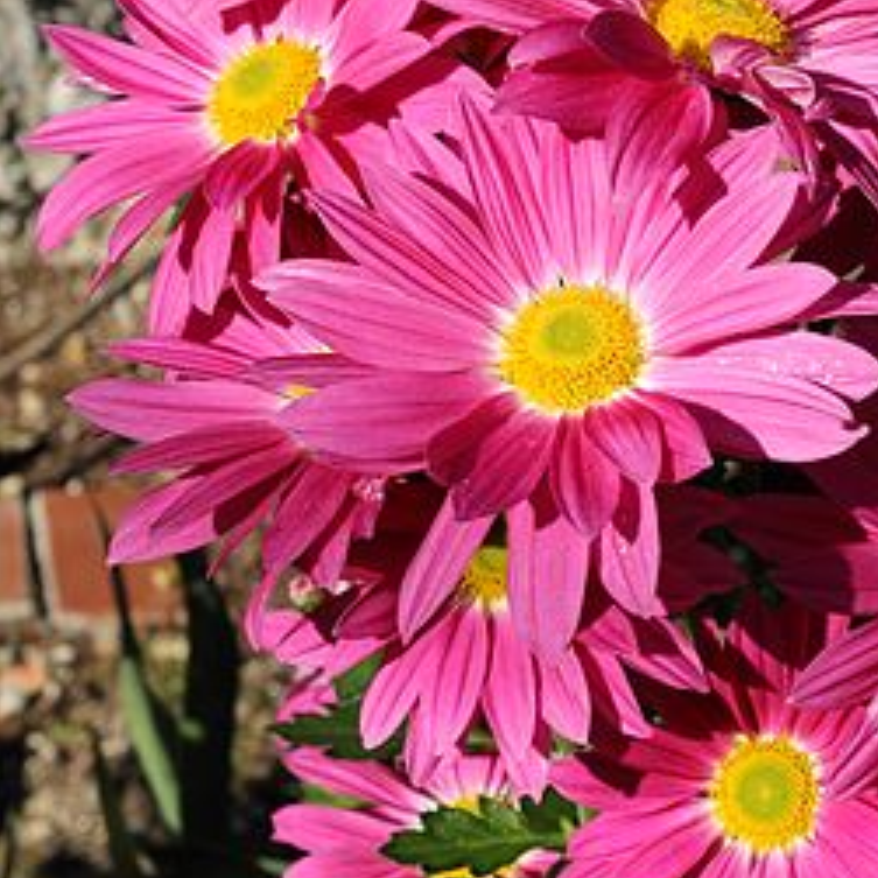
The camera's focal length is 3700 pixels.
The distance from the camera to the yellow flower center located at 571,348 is 0.436 m.
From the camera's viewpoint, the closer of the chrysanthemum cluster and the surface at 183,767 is the chrysanthemum cluster.
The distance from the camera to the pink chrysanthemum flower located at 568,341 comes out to 0.437 m.
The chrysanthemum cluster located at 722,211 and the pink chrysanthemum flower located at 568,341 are 0.026 m apart.
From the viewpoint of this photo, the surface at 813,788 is 0.487 m away.
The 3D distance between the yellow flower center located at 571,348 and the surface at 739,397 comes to 0.023 m.
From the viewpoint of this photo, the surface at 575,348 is 0.435 m away.
